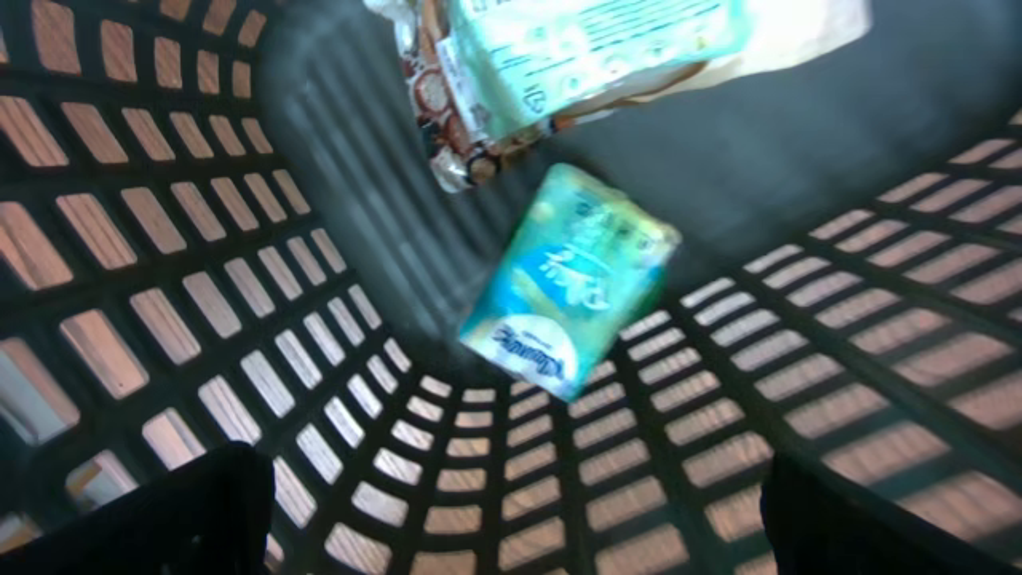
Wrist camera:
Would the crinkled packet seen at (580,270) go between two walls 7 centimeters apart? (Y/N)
Y
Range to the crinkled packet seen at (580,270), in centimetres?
18.3 centimeters
